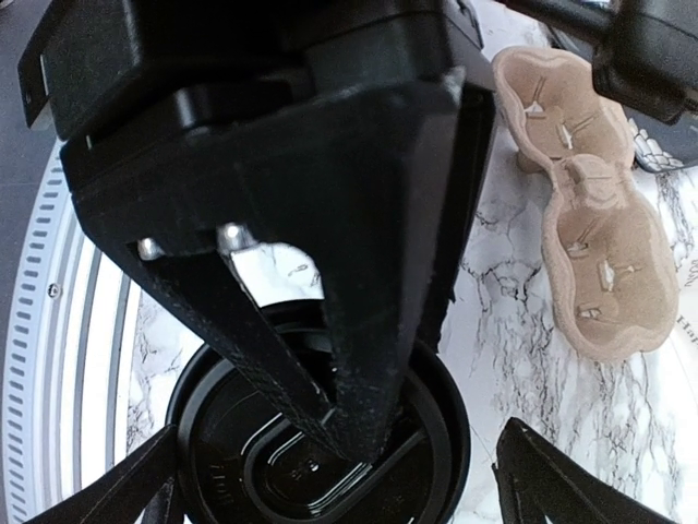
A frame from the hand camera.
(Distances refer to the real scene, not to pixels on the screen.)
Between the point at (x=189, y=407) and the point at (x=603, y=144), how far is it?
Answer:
The segment joining the point at (x=603, y=144) and the point at (x=189, y=407) has a length of 28 centimetres.
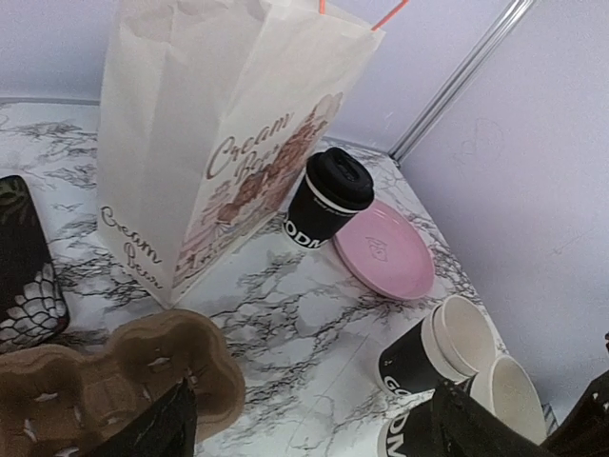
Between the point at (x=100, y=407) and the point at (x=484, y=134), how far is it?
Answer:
The segment joining the point at (x=484, y=134) and the point at (x=100, y=407) has a length of 80 centimetres.
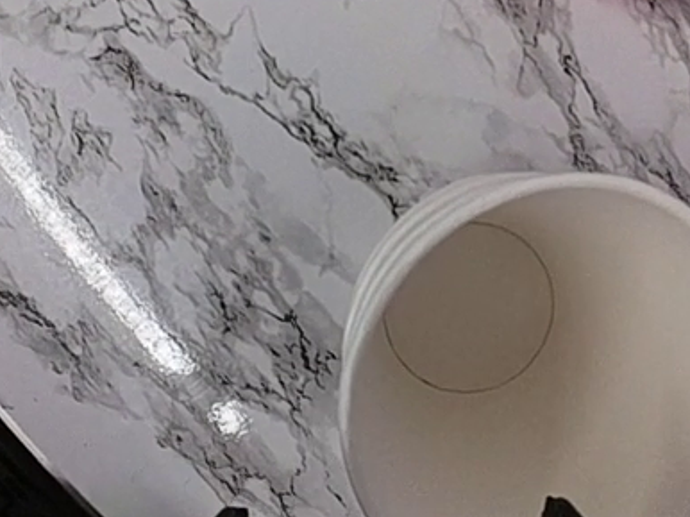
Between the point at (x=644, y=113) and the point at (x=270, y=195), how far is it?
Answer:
The segment joining the point at (x=270, y=195) and the point at (x=644, y=113) has a length of 18 centimetres.
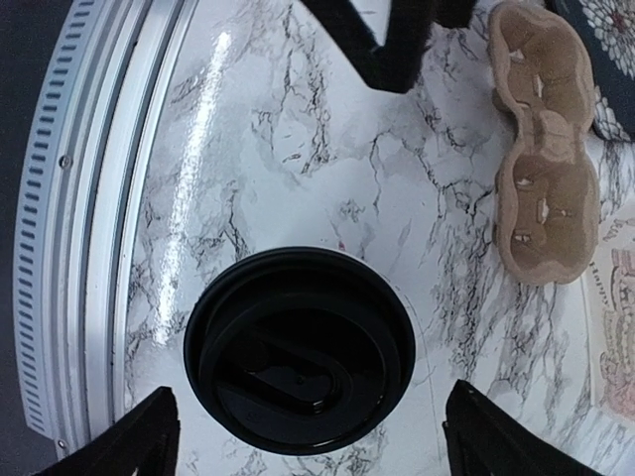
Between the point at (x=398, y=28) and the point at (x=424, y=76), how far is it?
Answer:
The segment joining the point at (x=424, y=76) and the point at (x=398, y=28) has a length of 18 centimetres.
